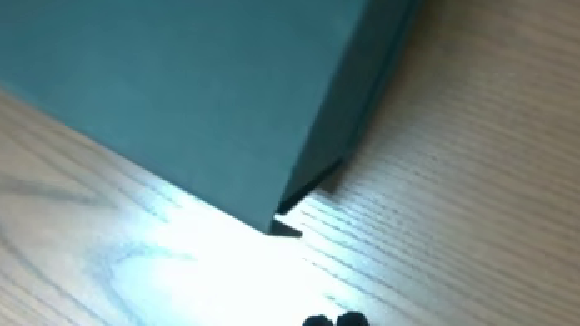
Input: The spot at (212, 45) and the spot at (0, 155): which of them is farther from the lens?
Output: spot at (0, 155)
Input: how much further is the spot at (184, 298) than the spot at (412, 2) from the cam
Use cm. Roughly is fine.
Output: 8
Input: Tell me how much more distant the spot at (324, 311) is than the spot at (484, 243). Use cm. Roughly is fine.
Output: 4
Input: Depth of the spot at (99, 74) from the viewer? Use cm. Roughly is fine.
Output: 19
Input: The spot at (484, 243) to the spot at (184, 298), how far? Use cm. Roughly is fine.
Output: 17
Input: What's the 3D distance the spot at (412, 2) to the spot at (99, 74)? Use cm. Roughly is fine.
Output: 13
Input: How much distance lies between the spot at (324, 311) and the spot at (212, 45), point to point? Use cm. Roughly is fine.
Output: 16
